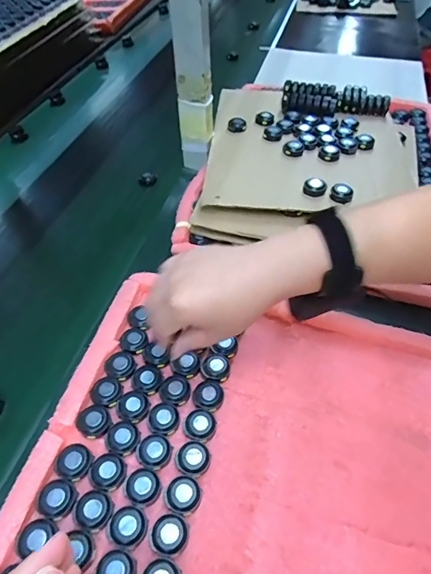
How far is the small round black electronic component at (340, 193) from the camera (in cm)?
53.1
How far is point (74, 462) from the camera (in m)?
0.348
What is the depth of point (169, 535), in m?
0.315
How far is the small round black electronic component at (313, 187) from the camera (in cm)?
54.0
